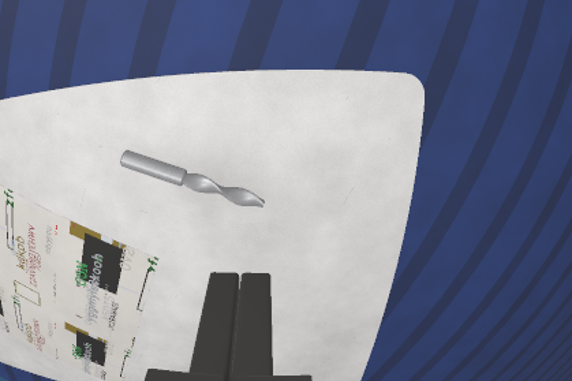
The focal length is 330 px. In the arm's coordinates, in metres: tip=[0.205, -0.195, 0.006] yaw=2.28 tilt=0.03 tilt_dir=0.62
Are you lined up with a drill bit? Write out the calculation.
Drill bit: pixel (187, 179)
Where the gripper would land: (247, 220)
Error right in the image ≈ -0.033 m
Error up in the image ≈ 0.031 m
Image right, in the arm's axes = (cos(yaw), sin(yaw)) = (cos(2.28), sin(2.28)) = (-0.651, 0.759)
Image up, in the arm's axes = (-sin(yaw), cos(yaw)) = (-0.759, -0.651)
Move = error right × image right + error up × image up = -0.033 × (-0.651, 0.759) + 0.031 × (-0.759, -0.651) = (-0.002, -0.045) m
Goal = tip + move = (0.205, -0.195) + (-0.002, -0.045) = (0.203, -0.240) m
Length of the move = √((-0.002)² + (-0.045)²) = 0.045 m
Lined up (within 0.02 m)? 0.045 ≥ 0.02, so no
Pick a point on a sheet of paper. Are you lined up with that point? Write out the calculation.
Sheet of paper: pixel (23, 262)
Where the gripper would land: (247, 220)
Error right in the image ≈ -0.190 m
Error up in the image ≈ -0.050 m
Image right, in the arm's axes = (cos(yaw), sin(yaw)) = (cos(2.28), sin(2.28)) = (-0.651, 0.759)
Image up, in the arm's axes = (-sin(yaw), cos(yaw)) = (-0.759, -0.651)
Move = error right × image right + error up × image up = -0.190 × (-0.651, 0.759) + (-0.050) × (-0.759, -0.651) = (0.162, -0.112) m
Goal = tip + move = (0.205, -0.195) + (0.162, -0.112) = (0.367, -0.307) m
Length of the move = √(0.162² + (-0.112)²) = 0.197 m
Lined up (within 0.02 m)? 0.197 ≥ 0.02, so no
